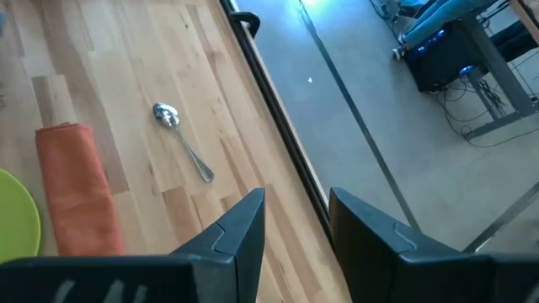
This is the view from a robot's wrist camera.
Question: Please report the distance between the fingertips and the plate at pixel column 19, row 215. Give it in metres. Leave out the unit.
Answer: 0.45

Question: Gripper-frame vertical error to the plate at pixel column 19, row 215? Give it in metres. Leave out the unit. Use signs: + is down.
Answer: 0.15

